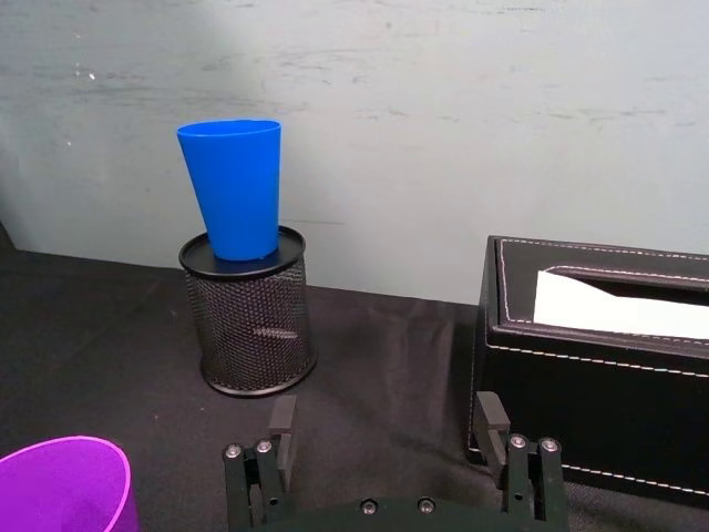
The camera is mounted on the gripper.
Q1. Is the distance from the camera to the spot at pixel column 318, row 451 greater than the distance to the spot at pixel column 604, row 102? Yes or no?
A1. no

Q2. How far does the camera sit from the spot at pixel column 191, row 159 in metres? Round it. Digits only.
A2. 0.25

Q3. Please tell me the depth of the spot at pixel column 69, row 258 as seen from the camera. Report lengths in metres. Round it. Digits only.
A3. 0.51

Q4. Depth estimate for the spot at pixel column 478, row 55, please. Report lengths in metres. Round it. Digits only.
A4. 0.59

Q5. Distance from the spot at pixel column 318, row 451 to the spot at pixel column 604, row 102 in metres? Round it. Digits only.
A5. 0.58

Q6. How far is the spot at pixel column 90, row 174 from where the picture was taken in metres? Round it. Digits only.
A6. 0.82

